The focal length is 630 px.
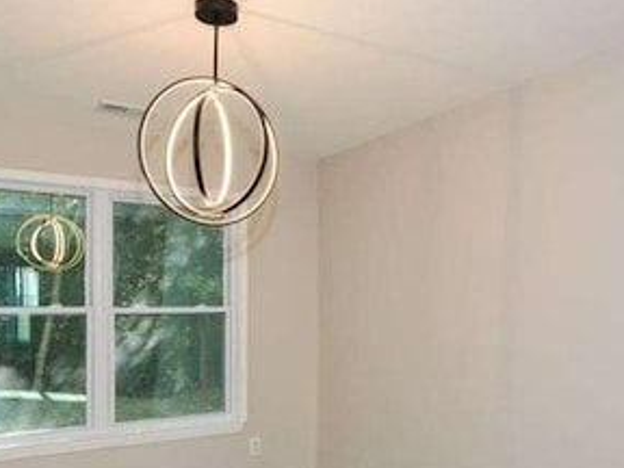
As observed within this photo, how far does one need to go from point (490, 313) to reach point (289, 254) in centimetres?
170

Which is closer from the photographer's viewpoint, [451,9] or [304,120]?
[451,9]

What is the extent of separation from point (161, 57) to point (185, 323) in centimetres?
184

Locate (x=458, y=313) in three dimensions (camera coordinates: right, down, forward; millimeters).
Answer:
(782, 433, 3306)

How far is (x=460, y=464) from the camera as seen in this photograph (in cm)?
319

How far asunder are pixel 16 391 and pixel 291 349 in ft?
5.74

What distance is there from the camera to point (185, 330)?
13.5ft

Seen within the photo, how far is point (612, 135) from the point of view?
2.64 meters

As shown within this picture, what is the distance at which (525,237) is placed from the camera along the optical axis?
2.98 meters

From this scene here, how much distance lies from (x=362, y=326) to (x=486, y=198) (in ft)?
4.12

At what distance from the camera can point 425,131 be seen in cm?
367

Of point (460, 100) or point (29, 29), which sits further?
point (460, 100)

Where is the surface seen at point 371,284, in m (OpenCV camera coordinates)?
(0.38, 0.34, 3.99)

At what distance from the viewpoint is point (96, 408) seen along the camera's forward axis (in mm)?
3710

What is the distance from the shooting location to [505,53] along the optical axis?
275cm

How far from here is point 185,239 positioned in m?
4.18

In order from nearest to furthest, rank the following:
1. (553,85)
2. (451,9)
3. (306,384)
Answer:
1. (451,9)
2. (553,85)
3. (306,384)

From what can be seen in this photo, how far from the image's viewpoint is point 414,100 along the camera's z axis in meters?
3.38

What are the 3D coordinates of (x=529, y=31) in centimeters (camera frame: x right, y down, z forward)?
(85, -77, 256)

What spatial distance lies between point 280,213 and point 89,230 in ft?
4.12

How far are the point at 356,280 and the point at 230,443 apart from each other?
1369mm

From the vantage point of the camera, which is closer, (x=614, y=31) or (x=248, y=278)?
(x=614, y=31)

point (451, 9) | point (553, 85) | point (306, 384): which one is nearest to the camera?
point (451, 9)
